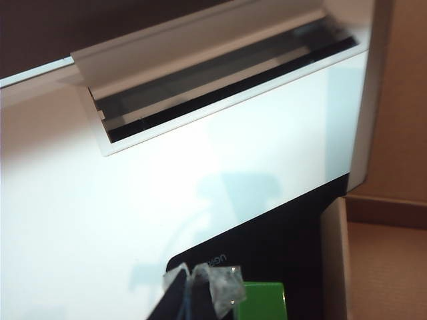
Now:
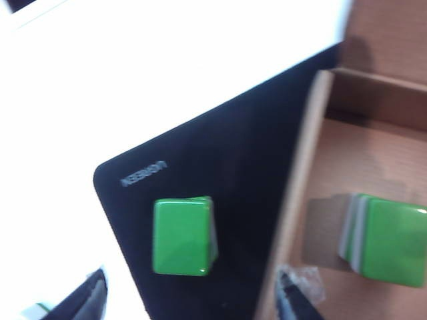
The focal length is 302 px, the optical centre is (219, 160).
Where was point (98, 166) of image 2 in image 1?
[172, 257]
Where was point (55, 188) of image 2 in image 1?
[132, 277]
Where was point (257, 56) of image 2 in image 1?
[286, 181]
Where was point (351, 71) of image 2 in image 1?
[361, 196]
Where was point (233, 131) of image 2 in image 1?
[275, 232]
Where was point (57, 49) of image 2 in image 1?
[141, 169]
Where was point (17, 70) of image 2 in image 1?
[107, 182]
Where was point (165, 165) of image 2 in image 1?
[225, 258]
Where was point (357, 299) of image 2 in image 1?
out of view
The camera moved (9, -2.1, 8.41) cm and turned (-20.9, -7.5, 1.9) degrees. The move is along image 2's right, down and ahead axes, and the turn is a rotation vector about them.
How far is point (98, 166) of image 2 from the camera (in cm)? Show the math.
Same point in image 1: (172, 257)
Lens distortion: small
Corrected for the turn = (172, 257) rotated by (20.9, 7.5, -1.9) degrees = (215, 144)
Parallax in x = 215 − 98 = 117 px
Pixels from centre = 215 − 219 = -4 px
Depth = (focal length × move right − pixels from centre × move ahead) / parallax = (302 × 9 − (-4) × 8.41) / 117 = (2718 − (-33.64)) / 117 = 2751.64 / 117 = 23.5 cm
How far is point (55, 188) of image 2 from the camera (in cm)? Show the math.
Same point in image 1: (132, 277)
Lens distortion: small
Corrected for the turn = (132, 277) rotated by (20.9, 7.5, -1.9) degrees = (180, 162)
Parallax in x = 180 − 55 = 125 px
Pixels from centre = 180 − 219 = -39 px
Depth = (focal length × move right − pixels from centre × move ahead) / parallax = (302 × 9 − (-39) × 8.41) / 125 = (2718 − (-327.99)) / 125 = 3045.99 / 125 = 24.4 cm
